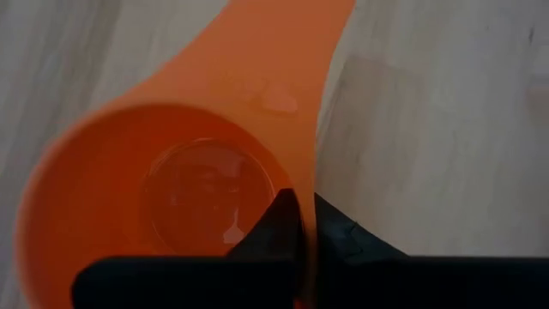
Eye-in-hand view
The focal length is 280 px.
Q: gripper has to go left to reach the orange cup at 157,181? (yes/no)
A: Yes
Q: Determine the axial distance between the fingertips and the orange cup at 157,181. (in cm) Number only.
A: 2.2
